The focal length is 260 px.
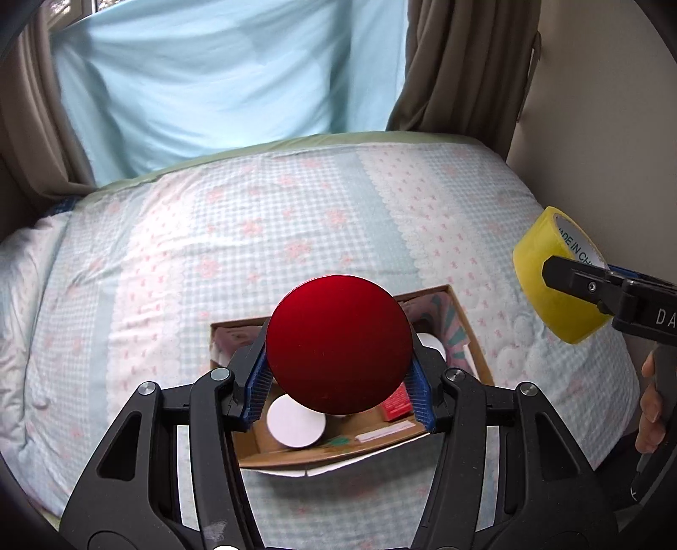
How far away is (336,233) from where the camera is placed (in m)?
0.495

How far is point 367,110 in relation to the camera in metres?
0.894

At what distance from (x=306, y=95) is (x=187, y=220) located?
61.5cm

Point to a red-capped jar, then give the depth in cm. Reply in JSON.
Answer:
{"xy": [339, 343], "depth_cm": 8.4}

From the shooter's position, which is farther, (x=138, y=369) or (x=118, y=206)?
(x=118, y=206)

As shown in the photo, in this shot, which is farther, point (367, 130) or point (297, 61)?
point (367, 130)

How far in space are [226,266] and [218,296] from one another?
0.061 metres

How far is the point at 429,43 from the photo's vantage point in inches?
20.49

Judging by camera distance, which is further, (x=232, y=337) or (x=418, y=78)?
(x=418, y=78)

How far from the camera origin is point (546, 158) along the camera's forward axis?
2.159 feet

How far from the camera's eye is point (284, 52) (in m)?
0.639

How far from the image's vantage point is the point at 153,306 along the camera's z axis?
38.7 centimetres

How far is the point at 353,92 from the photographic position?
82.5 cm

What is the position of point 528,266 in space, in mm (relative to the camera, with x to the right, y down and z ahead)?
(125, 5, 140)

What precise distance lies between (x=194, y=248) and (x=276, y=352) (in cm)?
46.8

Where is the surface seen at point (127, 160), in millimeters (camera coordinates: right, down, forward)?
(-888, -413, 762)

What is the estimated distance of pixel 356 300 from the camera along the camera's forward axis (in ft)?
0.300

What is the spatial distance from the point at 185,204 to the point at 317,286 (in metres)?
0.591
